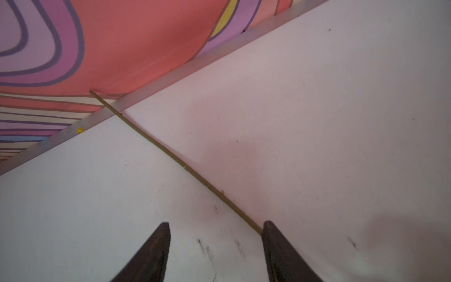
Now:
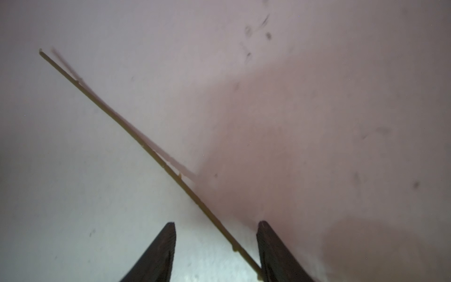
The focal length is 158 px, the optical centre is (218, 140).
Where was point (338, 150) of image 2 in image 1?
out of view
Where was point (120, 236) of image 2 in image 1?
out of view
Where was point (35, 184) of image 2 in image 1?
out of view
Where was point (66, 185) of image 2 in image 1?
out of view
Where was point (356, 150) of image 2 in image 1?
out of view
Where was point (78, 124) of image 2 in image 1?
out of view
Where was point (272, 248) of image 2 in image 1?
on the gripper
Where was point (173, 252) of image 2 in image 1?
on the gripper
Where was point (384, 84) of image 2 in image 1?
out of view
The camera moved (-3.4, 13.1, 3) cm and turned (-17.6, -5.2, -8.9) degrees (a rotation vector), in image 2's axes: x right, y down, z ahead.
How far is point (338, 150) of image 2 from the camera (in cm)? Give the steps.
Match in image 1: out of view, so can't triangulate
Estimated depth ≈ 9.4 cm
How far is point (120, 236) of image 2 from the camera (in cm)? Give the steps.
Match in image 1: out of view, so can't triangulate
Estimated depth ≈ 14.0 cm
